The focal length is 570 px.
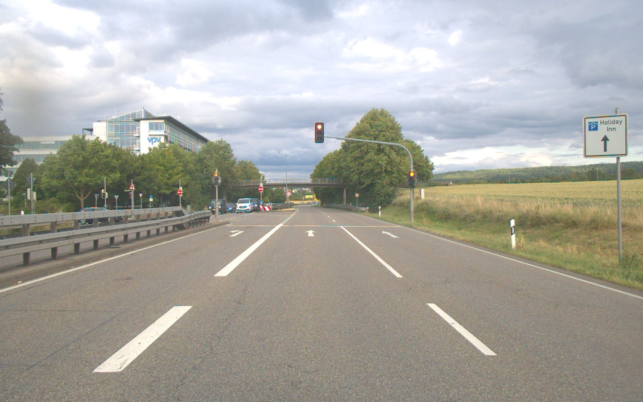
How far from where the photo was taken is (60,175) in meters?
75.4

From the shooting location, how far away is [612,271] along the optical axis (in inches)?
492

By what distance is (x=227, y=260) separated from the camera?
47.2 ft

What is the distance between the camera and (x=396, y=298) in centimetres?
900

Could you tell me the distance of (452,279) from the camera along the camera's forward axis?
11412 millimetres

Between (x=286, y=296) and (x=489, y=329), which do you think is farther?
(x=286, y=296)

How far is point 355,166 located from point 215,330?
70.6 meters

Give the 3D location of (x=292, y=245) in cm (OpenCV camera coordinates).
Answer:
(-97, 142, 1918)

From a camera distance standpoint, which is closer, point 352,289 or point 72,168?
point 352,289

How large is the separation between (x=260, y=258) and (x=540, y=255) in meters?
7.74

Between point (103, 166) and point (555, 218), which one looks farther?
point (103, 166)

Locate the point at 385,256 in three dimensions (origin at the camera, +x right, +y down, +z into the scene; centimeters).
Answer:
(177, 144, 1571)

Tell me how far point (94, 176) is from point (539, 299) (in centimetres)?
7764

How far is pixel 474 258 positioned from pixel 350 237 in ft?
28.4

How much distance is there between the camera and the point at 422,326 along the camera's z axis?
7.01 m

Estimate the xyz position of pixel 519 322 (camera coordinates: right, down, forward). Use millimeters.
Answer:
(2522, 1479, 7303)

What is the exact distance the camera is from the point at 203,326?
6976mm

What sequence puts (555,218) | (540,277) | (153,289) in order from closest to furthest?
(153,289) < (540,277) < (555,218)

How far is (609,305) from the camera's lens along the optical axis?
8.59 meters

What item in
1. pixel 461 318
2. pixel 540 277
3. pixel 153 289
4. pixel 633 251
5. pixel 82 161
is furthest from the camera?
pixel 82 161

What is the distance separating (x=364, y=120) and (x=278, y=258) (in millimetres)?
65642

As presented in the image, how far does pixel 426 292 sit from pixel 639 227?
503 inches

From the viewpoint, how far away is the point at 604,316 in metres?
7.77
